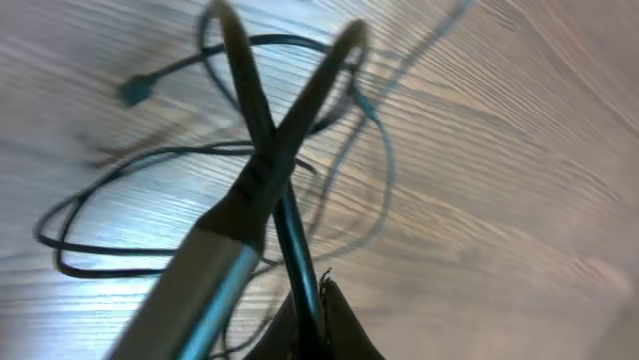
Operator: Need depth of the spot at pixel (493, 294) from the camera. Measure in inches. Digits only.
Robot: 20.1
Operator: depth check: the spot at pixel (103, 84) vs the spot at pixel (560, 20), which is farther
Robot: spot at pixel (560, 20)
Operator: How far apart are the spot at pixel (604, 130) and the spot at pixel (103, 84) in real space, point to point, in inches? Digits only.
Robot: 23.9
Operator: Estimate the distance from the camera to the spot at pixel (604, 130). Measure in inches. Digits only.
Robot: 18.0
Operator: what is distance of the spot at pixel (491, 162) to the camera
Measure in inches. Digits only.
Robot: 16.0
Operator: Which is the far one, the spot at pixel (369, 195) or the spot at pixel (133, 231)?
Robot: spot at pixel (369, 195)
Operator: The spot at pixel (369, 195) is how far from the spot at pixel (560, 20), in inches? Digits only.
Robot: 11.5
